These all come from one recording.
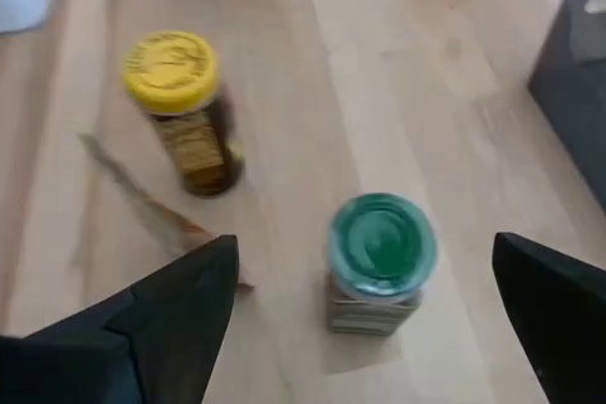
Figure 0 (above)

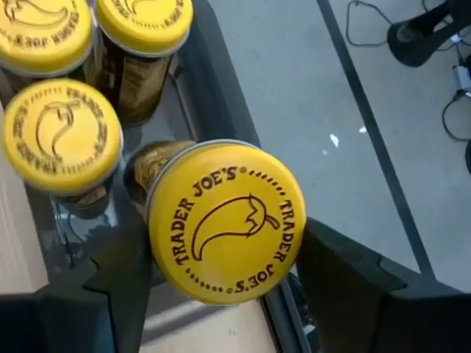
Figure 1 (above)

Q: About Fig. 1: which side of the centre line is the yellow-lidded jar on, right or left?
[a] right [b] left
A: b
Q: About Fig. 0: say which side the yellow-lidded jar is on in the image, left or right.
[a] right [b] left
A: b
